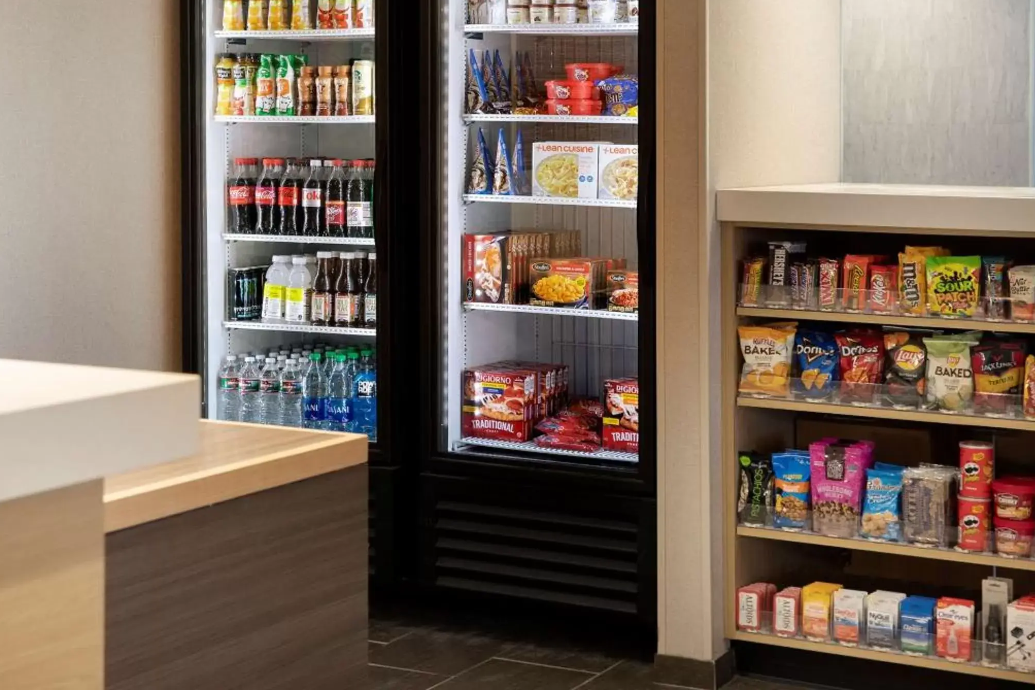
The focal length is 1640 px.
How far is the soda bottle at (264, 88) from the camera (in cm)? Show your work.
Endpoints: (265, 53), (264, 115)
Real size ≈ 20.8 cm
Size in pixels = √((265 − 264)² + (115 − 53)²) = 62 px
Distance = focal length × real size ÷ size in pixels = 1640 × 20.8 ÷ 62 = 550.2 cm
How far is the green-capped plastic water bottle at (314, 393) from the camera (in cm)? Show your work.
Endpoints: (314, 350), (311, 428)
Real size ≈ 26.3 cm
Size in pixels = √((314 − 311)² + (428 − 350)²) = 78 px
Distance = focal length × real size ÷ size in pixels = 1640 × 26.3 ÷ 78 = 553.0 cm
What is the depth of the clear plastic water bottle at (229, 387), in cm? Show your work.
Endpoints: (230, 355), (228, 420)
Real size ≈ 22.6 cm
Size in pixels = √((230 − 228)² + (420 − 355)²) = 65 px
Distance = focal length × real size ÷ size in pixels = 1640 × 22.6 ÷ 65 = 570.2 cm
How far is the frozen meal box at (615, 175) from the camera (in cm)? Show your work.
Endpoints: (617, 143), (617, 201)
Real size ≈ 17.6 cm
Size in pixels = 201 − 143 = 58 px
Distance = focal length × real size ÷ size in pixels = 1640 × 17.6 ÷ 58 = 497.7 cm
